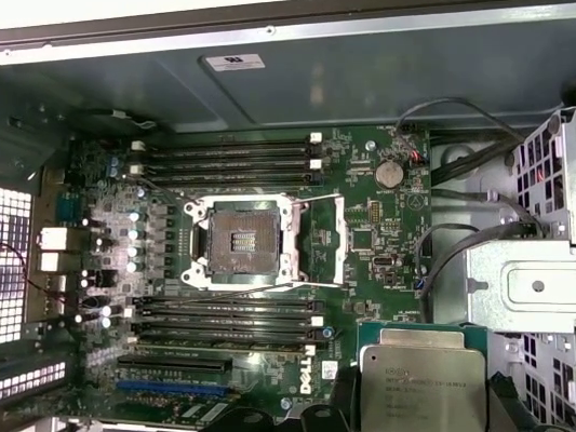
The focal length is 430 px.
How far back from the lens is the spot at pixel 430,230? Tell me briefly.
The spot at pixel 430,230 lies at roughly 0.292 m from the camera.
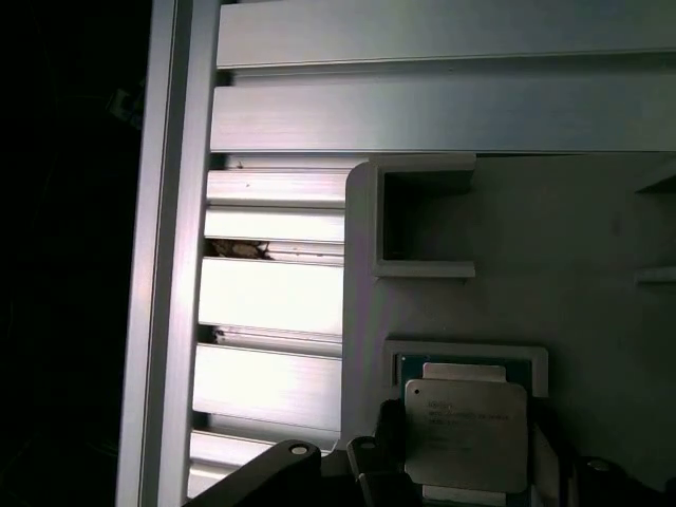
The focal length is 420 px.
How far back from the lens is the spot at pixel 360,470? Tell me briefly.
The spot at pixel 360,470 lies at roughly 0.104 m from the camera.
